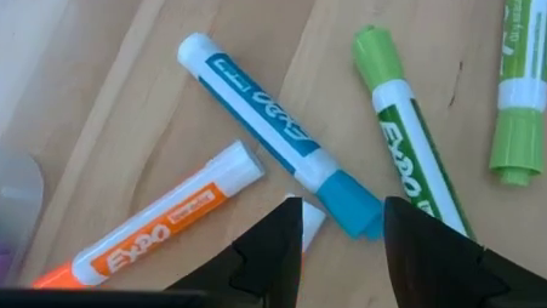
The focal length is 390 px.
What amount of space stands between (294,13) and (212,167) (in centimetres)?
8.5

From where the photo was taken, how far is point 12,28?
23.5 cm

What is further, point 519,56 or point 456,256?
point 519,56

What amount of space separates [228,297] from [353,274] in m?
0.11

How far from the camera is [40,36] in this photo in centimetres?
22.8

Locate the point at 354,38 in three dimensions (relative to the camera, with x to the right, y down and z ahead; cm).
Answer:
(3.5, -5.0, 16.6)

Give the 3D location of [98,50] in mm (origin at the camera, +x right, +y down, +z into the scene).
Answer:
(-93, -56, 215)

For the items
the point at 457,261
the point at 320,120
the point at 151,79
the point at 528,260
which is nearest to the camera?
the point at 457,261

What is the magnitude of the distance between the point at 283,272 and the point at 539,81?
12.9 cm

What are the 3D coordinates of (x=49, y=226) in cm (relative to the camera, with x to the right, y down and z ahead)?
(-11.0, 3.5, 19.9)

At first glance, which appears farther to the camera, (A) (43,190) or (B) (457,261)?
(A) (43,190)

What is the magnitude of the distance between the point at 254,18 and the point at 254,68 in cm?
2.7

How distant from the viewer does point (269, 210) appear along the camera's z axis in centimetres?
17.1

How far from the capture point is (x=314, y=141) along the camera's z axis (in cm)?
16.0

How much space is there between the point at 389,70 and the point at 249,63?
0.07 metres

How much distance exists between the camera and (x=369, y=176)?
0.16 meters

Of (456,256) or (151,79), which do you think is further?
(151,79)

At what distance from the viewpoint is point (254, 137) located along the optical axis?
0.594 ft

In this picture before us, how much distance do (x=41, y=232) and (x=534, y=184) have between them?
0.22 m

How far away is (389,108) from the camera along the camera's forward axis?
0.499 feet

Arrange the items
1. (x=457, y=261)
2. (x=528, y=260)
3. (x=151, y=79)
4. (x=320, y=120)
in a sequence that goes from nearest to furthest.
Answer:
(x=457, y=261)
(x=528, y=260)
(x=320, y=120)
(x=151, y=79)

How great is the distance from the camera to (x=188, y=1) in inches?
8.17

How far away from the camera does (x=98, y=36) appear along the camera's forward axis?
8.55 inches
